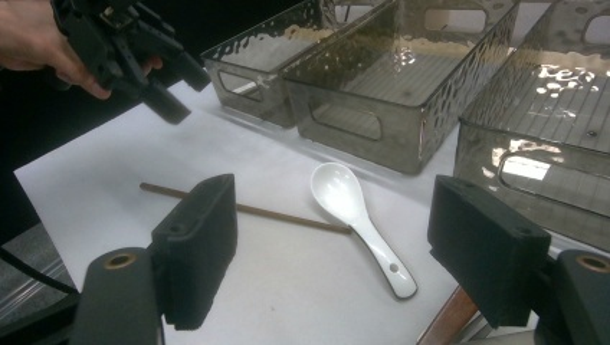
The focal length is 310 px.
From the lens, the spoon at (356, 216) is about twenty-six centimetres away.
A straight line from the spot at pixel (491, 74) to the spoon at (356, 216) would be twenty-five centimetres long.
The distance from the camera to the spot at pixel (123, 88) comes out to twenty-six centimetres.
Measured from the camera, the spot at pixel (504, 153) is twenty-one centimetres away.
